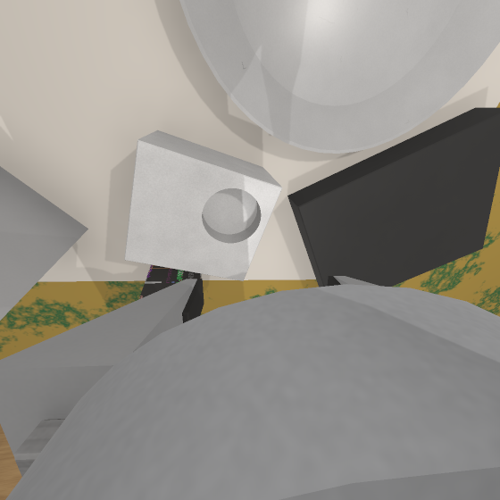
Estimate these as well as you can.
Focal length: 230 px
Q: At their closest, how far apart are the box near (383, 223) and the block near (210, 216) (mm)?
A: 29
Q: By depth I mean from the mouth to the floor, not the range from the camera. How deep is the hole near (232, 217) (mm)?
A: 12
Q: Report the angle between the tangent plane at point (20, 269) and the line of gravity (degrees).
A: 0
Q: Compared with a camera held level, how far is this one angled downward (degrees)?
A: 57
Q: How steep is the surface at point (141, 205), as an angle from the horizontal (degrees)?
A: 0
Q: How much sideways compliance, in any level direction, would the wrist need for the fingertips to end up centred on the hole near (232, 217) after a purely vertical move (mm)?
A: 15
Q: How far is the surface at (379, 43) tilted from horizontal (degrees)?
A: 0
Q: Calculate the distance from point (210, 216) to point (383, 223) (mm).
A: 147
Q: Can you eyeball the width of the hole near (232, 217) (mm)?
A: 36
